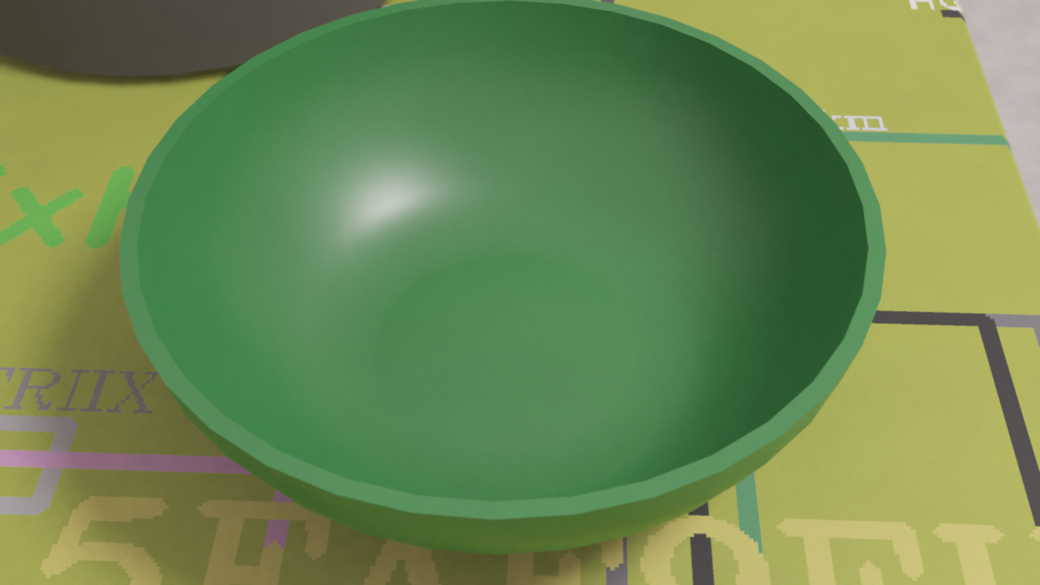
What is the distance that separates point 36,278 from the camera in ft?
0.881

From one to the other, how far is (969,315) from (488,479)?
10.8cm

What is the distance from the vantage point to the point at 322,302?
25.5cm

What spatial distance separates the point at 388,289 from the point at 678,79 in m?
0.074

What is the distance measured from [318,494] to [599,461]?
0.064m

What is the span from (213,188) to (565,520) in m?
0.107

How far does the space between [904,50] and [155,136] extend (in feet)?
0.620

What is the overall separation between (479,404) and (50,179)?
12.2 cm

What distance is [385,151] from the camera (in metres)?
0.271

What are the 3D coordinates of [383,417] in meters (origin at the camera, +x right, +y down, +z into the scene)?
(-0.026, 0.023, 0.237)

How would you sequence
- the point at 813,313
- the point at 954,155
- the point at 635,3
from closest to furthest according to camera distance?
the point at 813,313, the point at 954,155, the point at 635,3

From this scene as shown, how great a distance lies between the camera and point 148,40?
0.999 ft

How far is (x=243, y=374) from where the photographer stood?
23.0 centimetres

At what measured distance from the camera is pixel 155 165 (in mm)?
229

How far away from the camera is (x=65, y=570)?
22.0cm

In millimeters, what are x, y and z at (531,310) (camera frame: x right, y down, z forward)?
(2, 4, 257)

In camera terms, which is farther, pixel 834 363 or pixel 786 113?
pixel 786 113

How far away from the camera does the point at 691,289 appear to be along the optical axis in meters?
0.256

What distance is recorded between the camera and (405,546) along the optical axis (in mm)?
223

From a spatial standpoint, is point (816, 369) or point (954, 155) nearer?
point (816, 369)

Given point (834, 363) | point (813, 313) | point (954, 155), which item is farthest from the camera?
point (954, 155)

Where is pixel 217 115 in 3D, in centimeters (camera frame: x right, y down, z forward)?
(-5.8, -3.4, 24.4)
